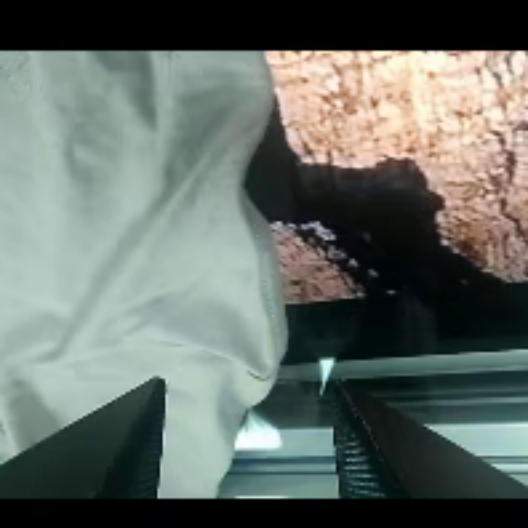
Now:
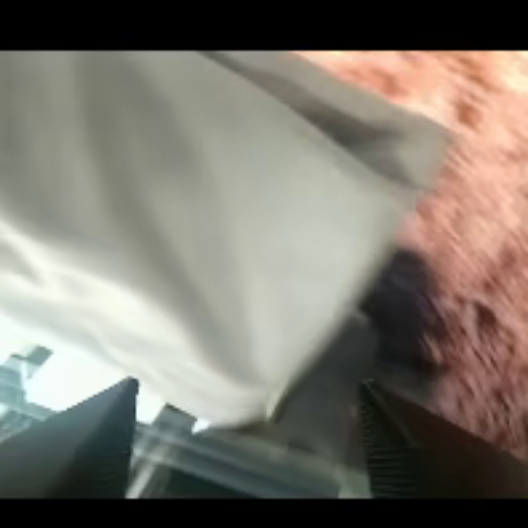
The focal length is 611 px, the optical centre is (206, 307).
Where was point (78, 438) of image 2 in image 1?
on the gripper
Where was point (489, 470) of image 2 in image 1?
on the gripper
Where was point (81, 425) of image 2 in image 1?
on the gripper
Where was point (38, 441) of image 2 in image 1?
on the gripper
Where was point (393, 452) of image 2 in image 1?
on the gripper
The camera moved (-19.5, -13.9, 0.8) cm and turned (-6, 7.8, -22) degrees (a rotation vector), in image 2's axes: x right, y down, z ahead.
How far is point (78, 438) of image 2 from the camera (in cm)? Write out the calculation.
Same point in image 1: it moves with the camera, so can't triangulate
Estimated depth ≈ 12.5 cm
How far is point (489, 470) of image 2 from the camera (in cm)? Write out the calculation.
Same point in image 1: it moves with the camera, so can't triangulate
Estimated depth ≈ 11.0 cm
